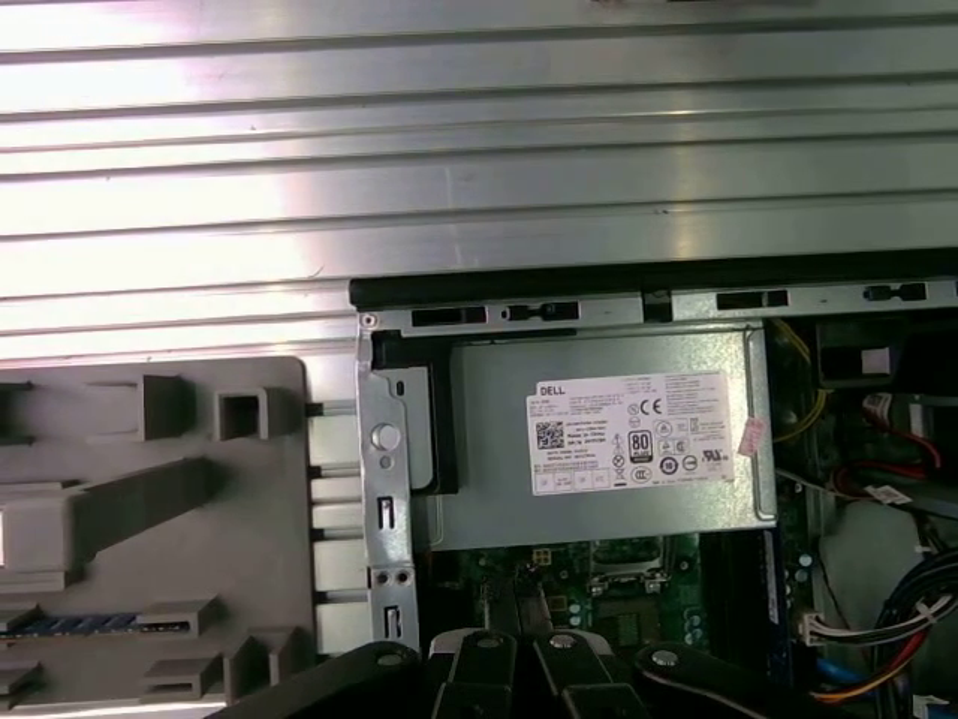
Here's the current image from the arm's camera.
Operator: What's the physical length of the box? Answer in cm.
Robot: 10.9
